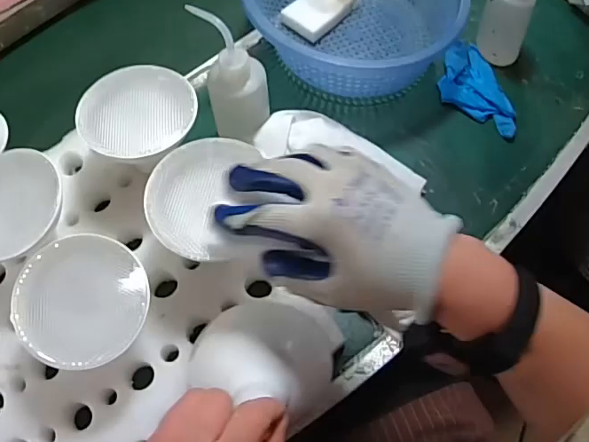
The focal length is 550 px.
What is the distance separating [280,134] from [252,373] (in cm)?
27.2

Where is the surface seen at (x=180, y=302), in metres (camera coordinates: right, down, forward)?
(-0.103, 0.077, 0.500)

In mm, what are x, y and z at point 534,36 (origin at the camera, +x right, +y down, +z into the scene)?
(359, -233, 692)

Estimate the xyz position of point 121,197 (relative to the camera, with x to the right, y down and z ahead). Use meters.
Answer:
(-0.180, -0.024, 0.549)

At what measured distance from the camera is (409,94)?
650mm

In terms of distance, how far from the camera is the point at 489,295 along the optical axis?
318 mm

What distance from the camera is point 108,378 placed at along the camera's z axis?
46.7 cm

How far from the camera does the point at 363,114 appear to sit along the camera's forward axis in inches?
25.20

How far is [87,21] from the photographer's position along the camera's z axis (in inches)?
27.71

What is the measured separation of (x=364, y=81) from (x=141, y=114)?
0.259 metres

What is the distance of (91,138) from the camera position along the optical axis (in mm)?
479

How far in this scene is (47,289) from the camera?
1.351 feet

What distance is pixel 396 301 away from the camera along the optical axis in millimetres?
322

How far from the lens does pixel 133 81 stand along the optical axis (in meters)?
0.504
